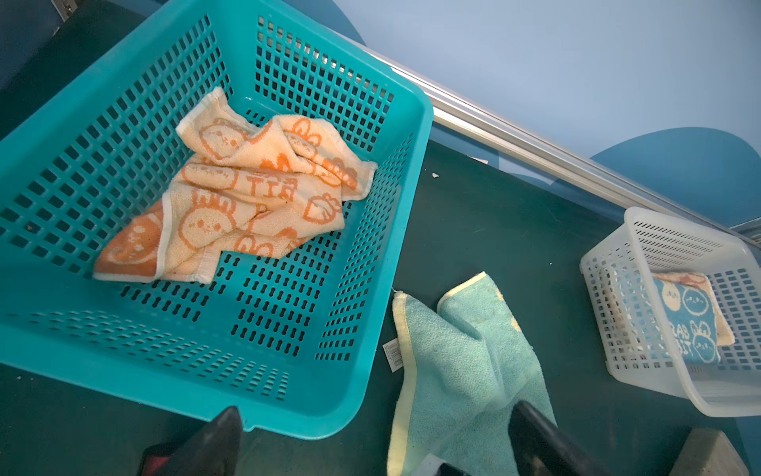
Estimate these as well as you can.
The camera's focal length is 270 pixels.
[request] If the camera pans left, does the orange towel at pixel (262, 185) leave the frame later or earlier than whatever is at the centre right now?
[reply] Later
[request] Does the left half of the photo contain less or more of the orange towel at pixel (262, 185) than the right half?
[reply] More
